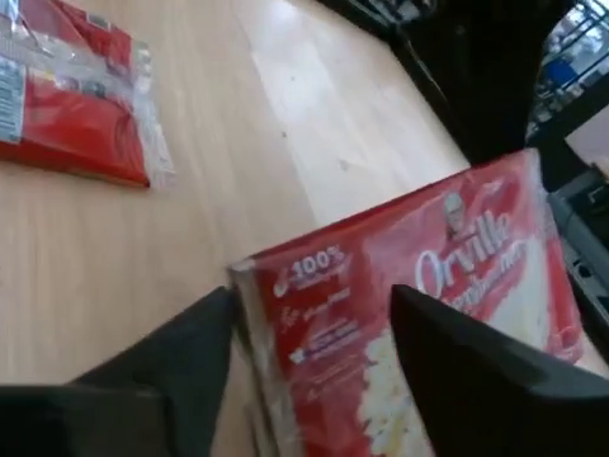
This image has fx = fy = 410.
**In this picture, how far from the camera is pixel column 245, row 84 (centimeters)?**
That's 27.2 centimeters.

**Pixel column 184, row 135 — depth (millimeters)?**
200 millimeters or so.

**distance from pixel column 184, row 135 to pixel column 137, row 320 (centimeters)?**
roughly 10.4 centimeters

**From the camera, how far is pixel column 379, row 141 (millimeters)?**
Around 364 millimeters.

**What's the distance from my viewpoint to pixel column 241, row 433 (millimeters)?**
119 millimeters, roughly.

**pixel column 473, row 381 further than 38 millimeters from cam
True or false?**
true

